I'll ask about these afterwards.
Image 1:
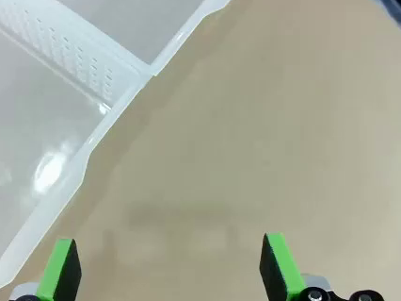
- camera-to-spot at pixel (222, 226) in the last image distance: 27 cm
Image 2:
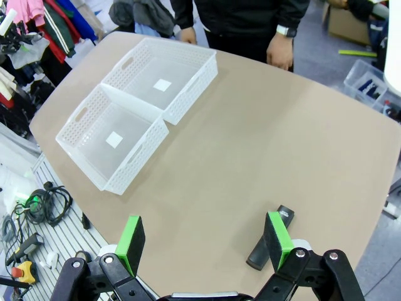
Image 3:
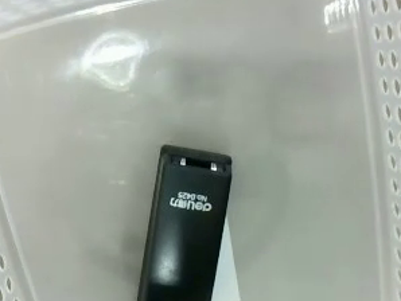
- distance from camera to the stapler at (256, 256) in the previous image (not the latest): 36 cm
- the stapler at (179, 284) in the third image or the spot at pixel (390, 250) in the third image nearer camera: the stapler at (179, 284) in the third image
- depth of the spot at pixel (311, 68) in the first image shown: 31 cm
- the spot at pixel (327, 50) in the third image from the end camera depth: 32 cm
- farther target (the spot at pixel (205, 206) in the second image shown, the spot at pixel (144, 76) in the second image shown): the spot at pixel (144, 76) in the second image shown
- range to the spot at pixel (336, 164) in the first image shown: 31 cm
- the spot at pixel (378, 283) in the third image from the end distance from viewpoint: 31 cm
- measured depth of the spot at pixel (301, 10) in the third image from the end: 32 cm
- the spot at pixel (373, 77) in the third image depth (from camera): 22 cm
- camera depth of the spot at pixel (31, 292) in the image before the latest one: 59 cm
